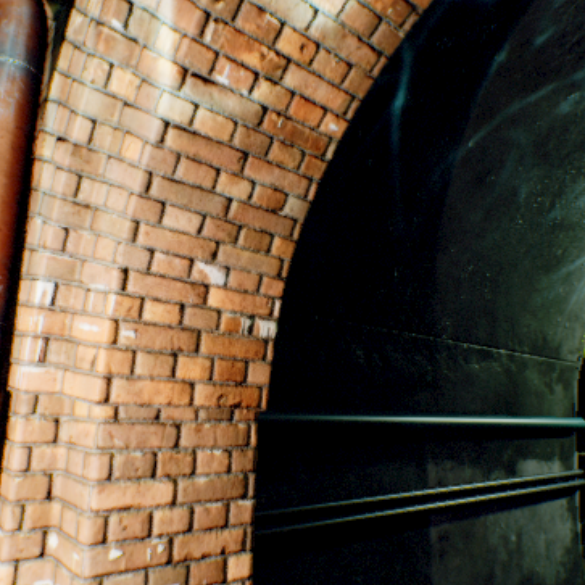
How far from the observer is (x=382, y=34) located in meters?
1.77

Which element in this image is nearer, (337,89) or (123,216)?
(123,216)

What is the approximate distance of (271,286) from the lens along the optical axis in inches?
79.9

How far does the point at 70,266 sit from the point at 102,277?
8.0 inches

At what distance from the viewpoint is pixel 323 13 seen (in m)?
1.63

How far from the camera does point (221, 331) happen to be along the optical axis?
1.90 metres

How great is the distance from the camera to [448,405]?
13.4ft

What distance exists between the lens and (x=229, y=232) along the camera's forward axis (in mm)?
1854

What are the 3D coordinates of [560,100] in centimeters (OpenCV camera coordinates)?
(164, -119, 334)

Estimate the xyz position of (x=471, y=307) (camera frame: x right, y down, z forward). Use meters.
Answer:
(1.39, 0.12, 4.18)

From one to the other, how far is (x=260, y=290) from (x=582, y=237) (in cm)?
379

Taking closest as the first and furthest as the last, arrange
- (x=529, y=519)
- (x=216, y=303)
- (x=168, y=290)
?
(x=168, y=290) < (x=216, y=303) < (x=529, y=519)

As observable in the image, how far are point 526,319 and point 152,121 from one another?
4135 mm

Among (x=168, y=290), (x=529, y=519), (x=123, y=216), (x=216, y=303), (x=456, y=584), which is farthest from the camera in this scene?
(x=529, y=519)

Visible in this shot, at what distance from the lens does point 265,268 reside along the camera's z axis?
1992 mm

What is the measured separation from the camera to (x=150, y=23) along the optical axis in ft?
5.44

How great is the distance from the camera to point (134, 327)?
1.67 meters

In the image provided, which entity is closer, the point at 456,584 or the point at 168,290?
the point at 168,290

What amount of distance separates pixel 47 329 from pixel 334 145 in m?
1.24

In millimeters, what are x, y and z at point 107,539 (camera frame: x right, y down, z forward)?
(-584, 770, 1568)

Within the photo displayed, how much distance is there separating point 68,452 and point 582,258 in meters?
4.73

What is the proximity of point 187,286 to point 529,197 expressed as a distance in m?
3.10
